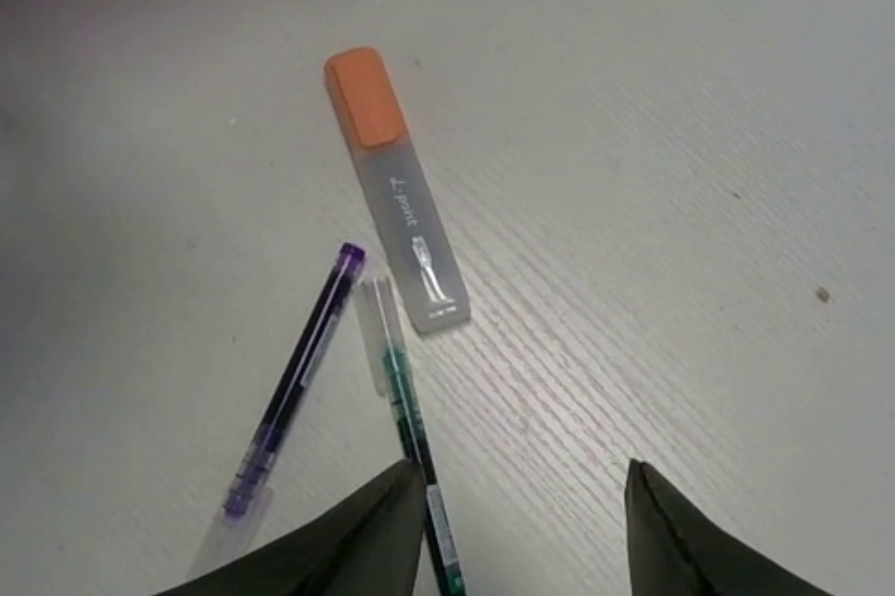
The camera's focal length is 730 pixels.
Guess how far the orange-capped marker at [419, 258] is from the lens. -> In camera coordinates, the orange-capped marker at [419, 258] has a depth of 28.5 cm.
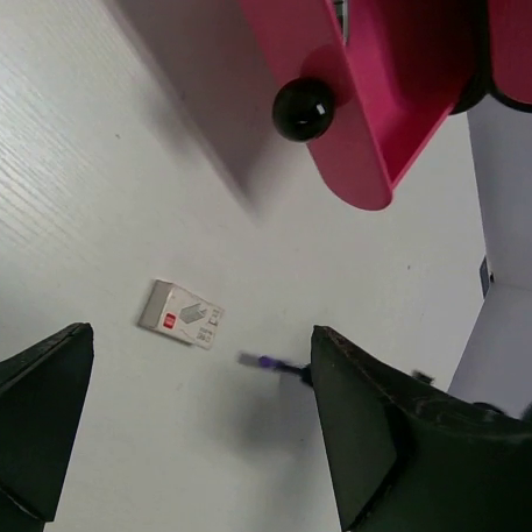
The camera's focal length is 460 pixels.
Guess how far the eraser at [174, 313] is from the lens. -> In camera coordinates, the eraser at [174, 313] has a depth of 28.2 cm.
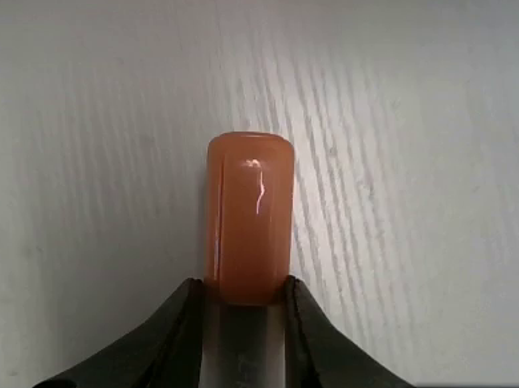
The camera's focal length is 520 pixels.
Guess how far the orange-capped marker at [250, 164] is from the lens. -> In camera coordinates, the orange-capped marker at [250, 164] has a depth of 14.8 cm.
